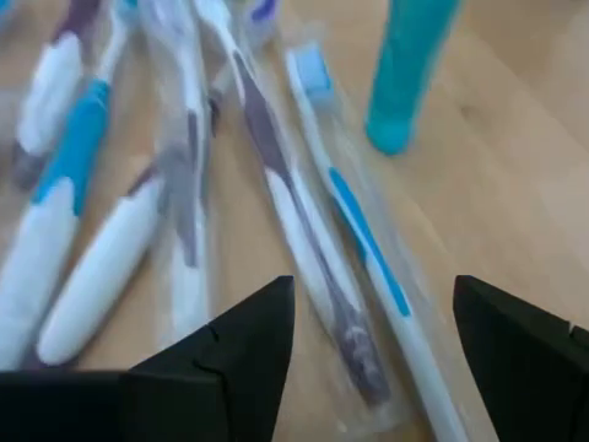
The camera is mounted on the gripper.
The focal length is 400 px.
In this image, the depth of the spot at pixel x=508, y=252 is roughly 141 mm.
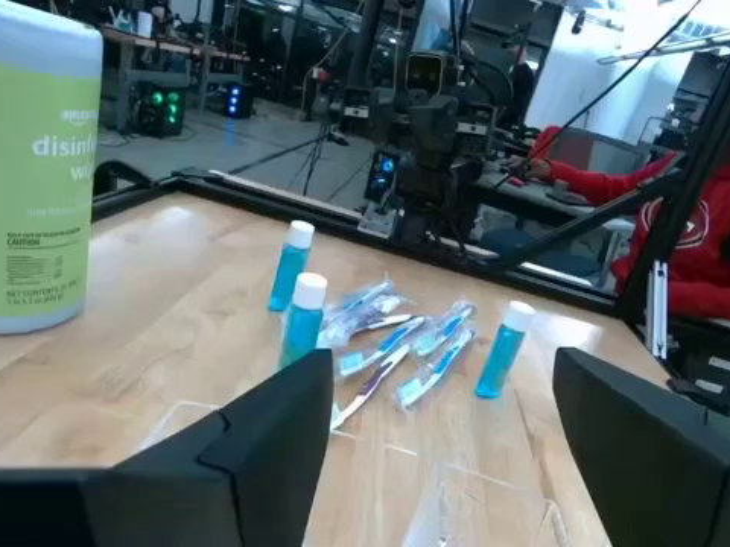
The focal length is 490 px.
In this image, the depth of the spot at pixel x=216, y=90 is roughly 5330 mm.
